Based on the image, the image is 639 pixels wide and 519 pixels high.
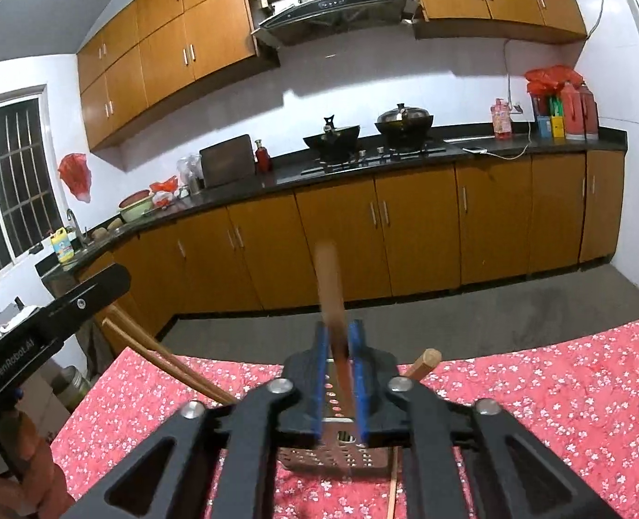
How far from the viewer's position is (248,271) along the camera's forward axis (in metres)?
1.573

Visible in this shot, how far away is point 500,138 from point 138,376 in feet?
6.225

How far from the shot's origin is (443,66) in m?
1.348

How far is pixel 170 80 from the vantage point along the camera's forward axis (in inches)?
52.45

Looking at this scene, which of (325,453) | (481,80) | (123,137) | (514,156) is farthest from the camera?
(123,137)

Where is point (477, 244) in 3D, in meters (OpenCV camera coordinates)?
(0.781, -0.076, 1.265)

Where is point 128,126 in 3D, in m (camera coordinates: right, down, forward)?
(-1.437, -0.973, 1.609)

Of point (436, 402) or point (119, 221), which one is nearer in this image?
point (436, 402)

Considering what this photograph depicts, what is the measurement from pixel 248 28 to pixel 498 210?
5.293ft

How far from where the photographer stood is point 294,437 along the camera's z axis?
6.6 cm

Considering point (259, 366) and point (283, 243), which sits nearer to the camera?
point (259, 366)

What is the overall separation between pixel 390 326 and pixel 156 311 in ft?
4.977

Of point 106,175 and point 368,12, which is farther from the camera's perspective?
point 106,175

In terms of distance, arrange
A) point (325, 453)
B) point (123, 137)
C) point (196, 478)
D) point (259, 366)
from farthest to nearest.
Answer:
point (123, 137), point (259, 366), point (325, 453), point (196, 478)

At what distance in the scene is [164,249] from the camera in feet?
5.336

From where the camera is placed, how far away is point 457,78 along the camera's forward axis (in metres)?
1.361

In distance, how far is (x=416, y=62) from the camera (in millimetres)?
1380

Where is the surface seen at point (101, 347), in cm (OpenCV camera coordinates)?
(-125.4, 49.8, 122.8)

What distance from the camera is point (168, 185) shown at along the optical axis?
6.410 ft

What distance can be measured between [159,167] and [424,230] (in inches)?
80.56

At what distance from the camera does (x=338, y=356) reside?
0.113 meters

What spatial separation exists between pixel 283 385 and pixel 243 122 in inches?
78.69

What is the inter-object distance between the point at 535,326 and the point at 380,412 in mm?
1411
